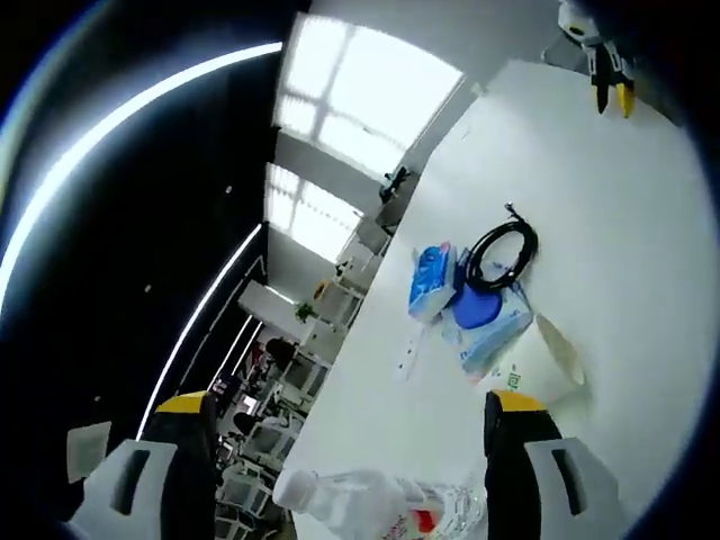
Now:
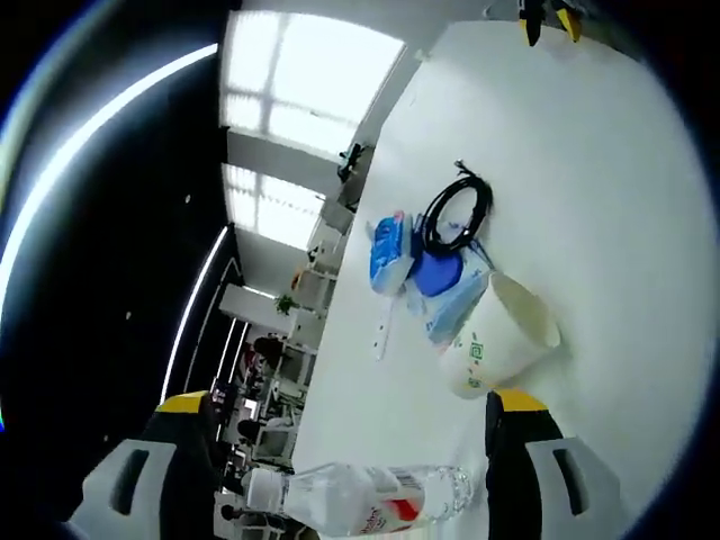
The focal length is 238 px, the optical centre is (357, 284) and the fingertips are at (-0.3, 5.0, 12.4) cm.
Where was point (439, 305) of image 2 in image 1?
[476, 338]
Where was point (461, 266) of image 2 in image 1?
[501, 304]
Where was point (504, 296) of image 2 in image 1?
[546, 334]
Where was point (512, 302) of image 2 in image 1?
[551, 340]
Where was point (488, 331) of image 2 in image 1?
[528, 364]
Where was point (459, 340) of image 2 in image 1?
[497, 370]
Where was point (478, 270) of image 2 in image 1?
[517, 310]
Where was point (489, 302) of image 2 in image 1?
[534, 338]
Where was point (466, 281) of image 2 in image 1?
[503, 320]
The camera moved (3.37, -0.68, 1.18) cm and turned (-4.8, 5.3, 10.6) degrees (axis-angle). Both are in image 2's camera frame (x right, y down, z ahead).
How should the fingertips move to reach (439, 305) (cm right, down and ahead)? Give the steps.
In image 1: (476, 338)
Lens distortion: too large to triangulate
Depth by eye ≈ 27.6 cm
Right of the camera ≈ 9.9 cm
Down from the camera ≈ 2.6 cm
Offset = (right, down, depth) − fingertips = (9.9, 2.6, 27.6) − (-0.3, 5.0, 12.4) = (10.2, -2.4, 15.2) cm
If I closed now, would that point be between the fingertips? no
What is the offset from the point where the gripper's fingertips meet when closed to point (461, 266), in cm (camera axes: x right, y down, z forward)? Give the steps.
In image 1: (501, 304)
Lens distortion: too large to triangulate
Depth by eye ≈ 27.4 cm
Right of the camera ≈ 12.9 cm
Down from the camera ≈ -2.3 cm
Offset = (right, down, depth) − fingertips = (12.9, -2.3, 27.4) − (-0.3, 5.0, 12.4) = (13.2, -7.3, 15.0) cm
If I closed now, would that point be between the fingertips? no
